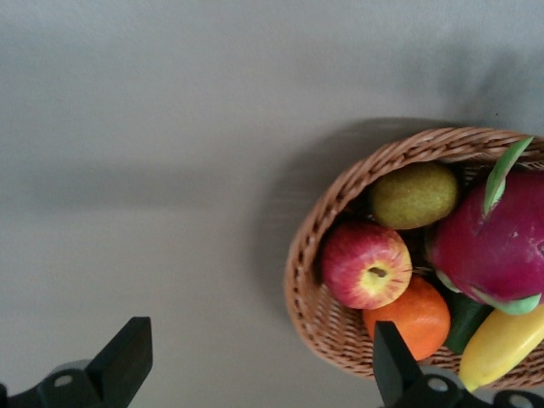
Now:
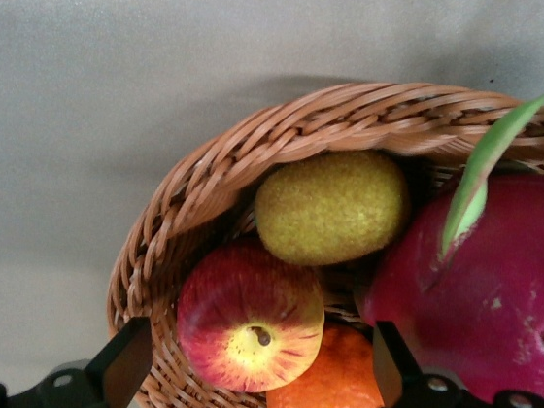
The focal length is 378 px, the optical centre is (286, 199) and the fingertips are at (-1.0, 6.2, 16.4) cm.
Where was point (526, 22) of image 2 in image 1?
[514, 81]
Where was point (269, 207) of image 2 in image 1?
[386, 197]
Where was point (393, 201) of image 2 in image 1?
[453, 189]
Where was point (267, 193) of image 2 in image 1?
[383, 189]
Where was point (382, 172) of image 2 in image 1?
[446, 173]
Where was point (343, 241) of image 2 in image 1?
[428, 213]
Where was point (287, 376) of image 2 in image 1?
[393, 296]
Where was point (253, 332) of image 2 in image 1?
[372, 271]
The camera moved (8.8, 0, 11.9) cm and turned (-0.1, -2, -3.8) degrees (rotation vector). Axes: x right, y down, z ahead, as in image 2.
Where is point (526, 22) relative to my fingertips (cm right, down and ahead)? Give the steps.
In image 1: (514, 81)
Lens distortion: small
Without the rotation = (514, 81) rotated by (0.1, 2, 3.8) degrees = (540, 94)
Parallax in y = 94 − 22 = 72 px
Pixels from centre = 94 − 199 = -105 px
Depth = (focal length × move down − pixels from centre × move ahead) ÷ parallax = (378 × 0 − (-105) × 11.9) ÷ 72 = (0 − (-1249.5)) ÷ 72 = 1249.5 ÷ 72 = 17.4 cm
Right of the camera ≈ 11.2 cm
Down from the camera ≈ -8.2 cm
Offset = (right, down, depth) − fingertips = (11.2, -8.2, 17.4) − (-1.0, 6.2, 16.4) = (12.2, -14.4, 1.0) cm
Is that point where the fingertips would close? no
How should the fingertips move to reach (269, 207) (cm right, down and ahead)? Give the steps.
In image 1: (386, 197)
Lens distortion: small
Without the rotation = (386, 197) rotated by (0.1, 2, 3.8) degrees = (400, 203)
Parallax in x = 400 − 269 = 131 px
Pixels from centre = 400 − 286 = 114 px
Depth = (focal length × move right − pixels from centre × move ahead) ÷ parallax = (378 × 8.8 − 114 × 11.9) ÷ 131 = (3326.4 − 1356.6) ÷ 131 = 1969.8 ÷ 131 = 15.0 cm
Right of the camera = (x − centre x) × depth ÷ focal length = (269 − 286) × 15.0 ÷ 378 = -0.7 cm
Down from the camera = (y − centre y) × depth ÷ focal length = (207 − 199) × 15.0 ÷ 378 = 0.3 cm
Offset = (right, down, depth) − fingertips = (-0.7, 0.3, 15.0) − (-1.0, 6.2, 16.4) = (0.3, -5.9, -1.4) cm
Is that point where the fingertips would close? no
